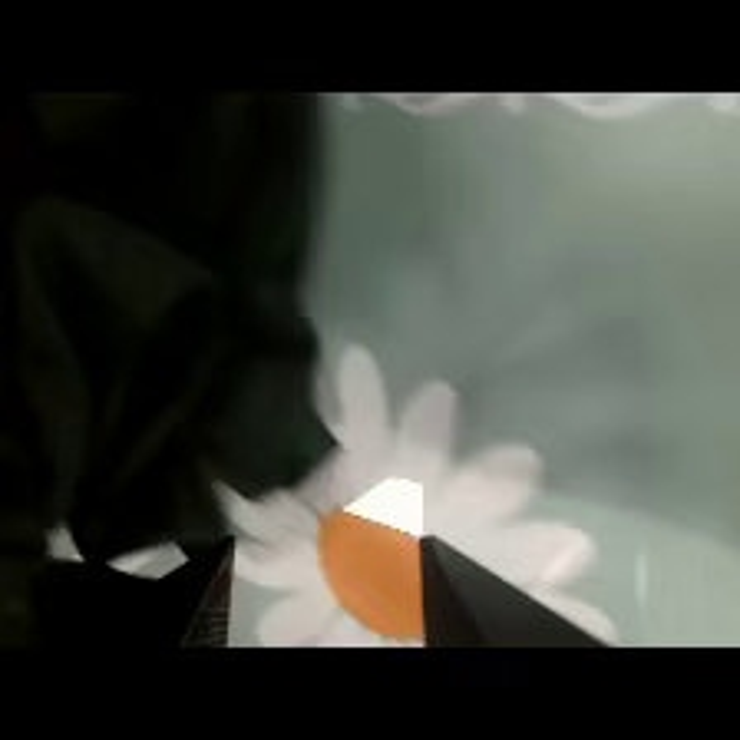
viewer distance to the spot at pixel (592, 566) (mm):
176
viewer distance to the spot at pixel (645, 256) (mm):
143
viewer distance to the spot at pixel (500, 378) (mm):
172
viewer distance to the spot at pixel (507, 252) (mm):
159
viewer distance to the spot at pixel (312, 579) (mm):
243
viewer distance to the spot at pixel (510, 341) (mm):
167
